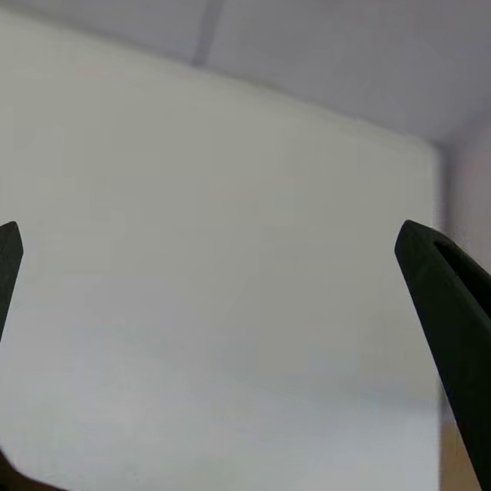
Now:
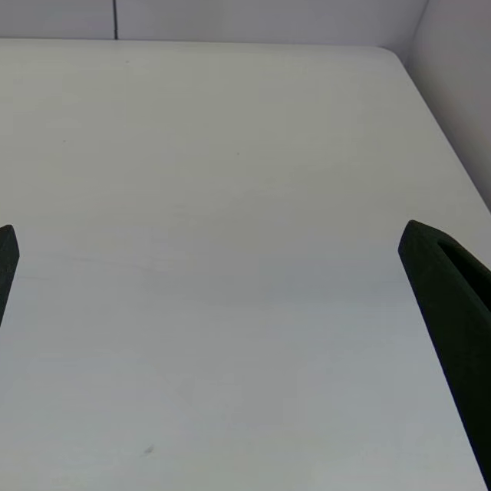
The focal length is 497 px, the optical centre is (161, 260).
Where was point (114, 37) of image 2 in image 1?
[194, 61]
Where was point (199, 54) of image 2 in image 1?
[268, 101]
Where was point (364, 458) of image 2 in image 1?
out of view
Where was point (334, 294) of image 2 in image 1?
[293, 385]
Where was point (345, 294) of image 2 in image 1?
[301, 387]
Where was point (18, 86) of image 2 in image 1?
[102, 98]
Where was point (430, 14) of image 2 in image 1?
[484, 131]
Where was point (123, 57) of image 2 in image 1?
[201, 86]
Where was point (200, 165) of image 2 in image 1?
[232, 232]
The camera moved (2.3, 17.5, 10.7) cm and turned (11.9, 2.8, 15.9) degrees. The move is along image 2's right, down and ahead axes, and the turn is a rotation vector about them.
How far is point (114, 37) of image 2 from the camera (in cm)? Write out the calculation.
In image 1: (194, 61)
Lens distortion: small
Corrected for the turn = (194, 61) rotated by (-11.9, -2.8, -15.9) degrees = (130, 174)
Disparity in y = 174 − 37 = 137 px
Pixels from centre = 174 − 260 = -86 px
Depth = (focal length × move down − pixels from centre × move ahead) ÷ disparity = (497 × 17.5 − (-86) × 10.7) ÷ 137 = (8697.5 − (-920.2)) ÷ 137 = 9617.7 ÷ 137 = 70.2 cm
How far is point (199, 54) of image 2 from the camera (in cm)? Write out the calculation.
In image 1: (268, 101)
Lens distortion: small
Corrected for the turn = (268, 101) rotated by (-11.9, -2.8, -15.9) degrees = (208, 190)
Disparity in y = 190 − 54 = 136 px
Pixels from centre = 190 − 260 = -70 px
Depth = (focal length × move down − pixels from centre × move ahead) ÷ disparity = (497 × 17.5 − (-70) × 10.7) ÷ 136 = (8697.5 − (-749)) ÷ 136 = 9446.5 ÷ 136 = 69.5 cm
